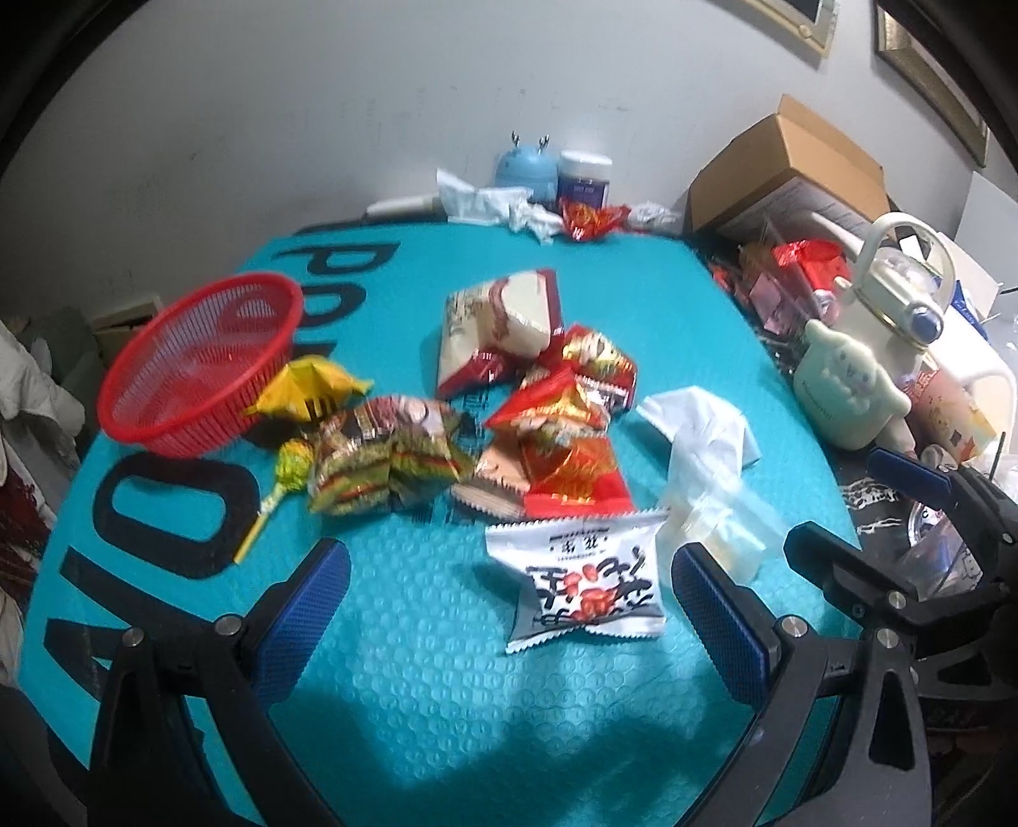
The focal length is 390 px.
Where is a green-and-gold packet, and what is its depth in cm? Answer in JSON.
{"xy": [382, 458], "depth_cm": 16.6}
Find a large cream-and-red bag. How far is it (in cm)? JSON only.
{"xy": [503, 324], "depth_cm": 23.0}
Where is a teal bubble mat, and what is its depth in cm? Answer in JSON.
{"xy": [446, 668], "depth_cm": 14.4}
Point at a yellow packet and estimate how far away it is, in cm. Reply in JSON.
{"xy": [312, 387], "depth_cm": 19.1}
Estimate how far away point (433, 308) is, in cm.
31.5
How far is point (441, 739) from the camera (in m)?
0.122
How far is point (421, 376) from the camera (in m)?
0.260
